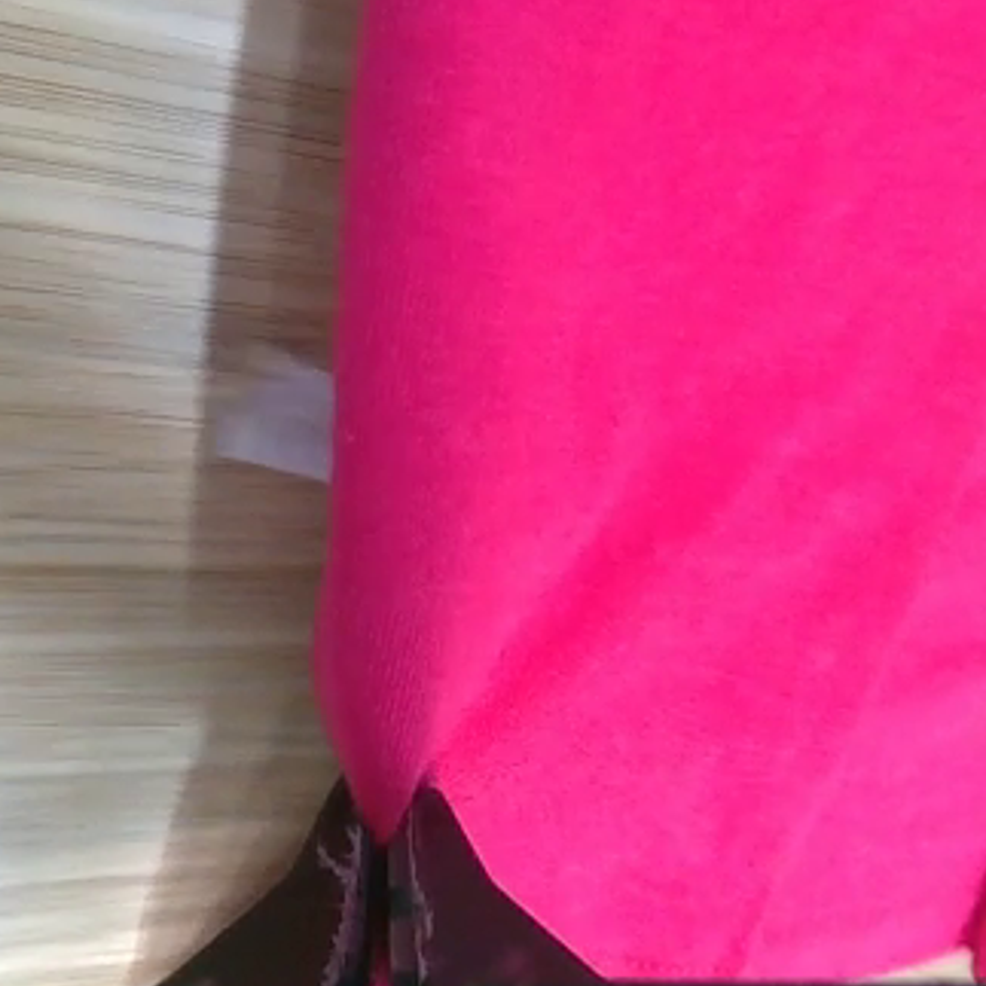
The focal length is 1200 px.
The red cloth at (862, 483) within 4.9 cm of the fingers' ends?
A. No
B. Yes
-> A
